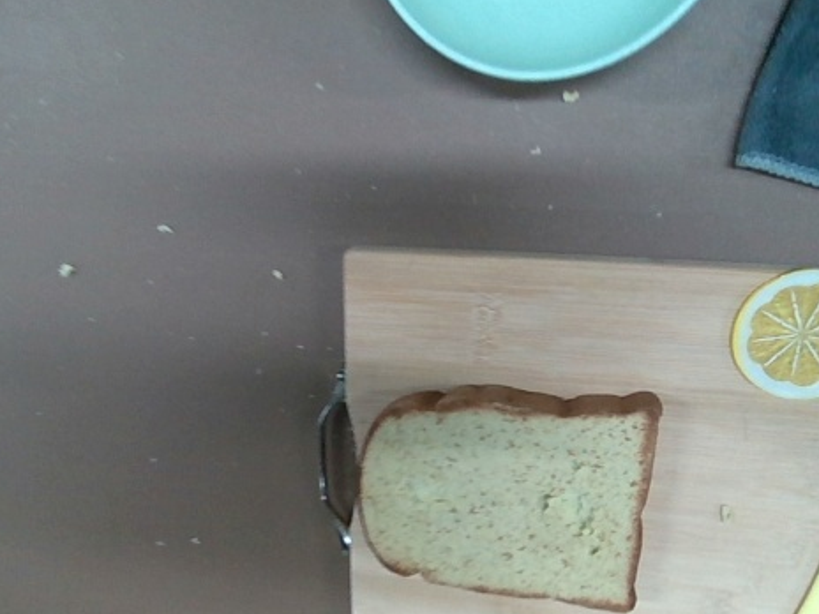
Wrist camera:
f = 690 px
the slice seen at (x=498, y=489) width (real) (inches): 5.5
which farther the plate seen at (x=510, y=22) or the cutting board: cutting board
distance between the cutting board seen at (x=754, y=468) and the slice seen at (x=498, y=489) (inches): 4.8
